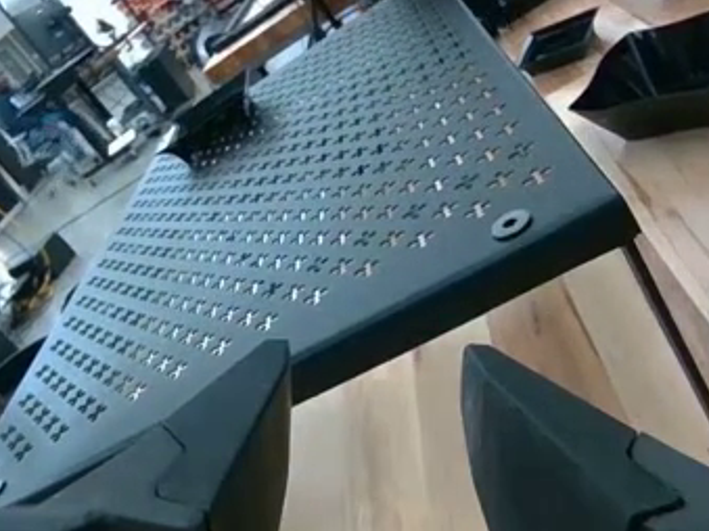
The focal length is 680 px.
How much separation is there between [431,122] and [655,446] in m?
0.18

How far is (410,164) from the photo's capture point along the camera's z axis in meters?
0.22

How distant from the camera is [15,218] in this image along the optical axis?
510.7 centimetres

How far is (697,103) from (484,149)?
0.23 metres

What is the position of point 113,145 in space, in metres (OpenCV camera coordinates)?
(-1.988, -0.990, 5.487)

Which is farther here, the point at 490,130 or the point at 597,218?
the point at 490,130

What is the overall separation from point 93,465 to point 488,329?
0.742 ft

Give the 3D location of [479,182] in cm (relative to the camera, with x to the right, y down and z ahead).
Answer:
(3.4, -2.3, 18.9)

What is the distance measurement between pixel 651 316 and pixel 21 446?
10.32 inches

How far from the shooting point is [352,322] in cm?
17.3

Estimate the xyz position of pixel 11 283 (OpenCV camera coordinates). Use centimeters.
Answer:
(-248.0, 12.9, 476.9)

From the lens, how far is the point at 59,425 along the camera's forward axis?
0.22m

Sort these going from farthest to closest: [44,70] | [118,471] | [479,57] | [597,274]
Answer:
[44,70] > [597,274] > [479,57] > [118,471]

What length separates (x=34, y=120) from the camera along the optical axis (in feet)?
16.29

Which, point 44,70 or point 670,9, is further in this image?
point 44,70

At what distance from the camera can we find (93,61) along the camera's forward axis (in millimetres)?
4904

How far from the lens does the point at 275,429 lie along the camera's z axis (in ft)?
0.28

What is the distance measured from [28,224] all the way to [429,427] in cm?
545.9

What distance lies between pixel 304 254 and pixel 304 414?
203 mm

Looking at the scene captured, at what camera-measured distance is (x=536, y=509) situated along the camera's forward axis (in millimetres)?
80

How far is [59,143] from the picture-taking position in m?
5.26

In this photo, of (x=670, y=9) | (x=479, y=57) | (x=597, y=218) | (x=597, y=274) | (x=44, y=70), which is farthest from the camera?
(x=44, y=70)

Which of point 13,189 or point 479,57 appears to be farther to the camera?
point 13,189
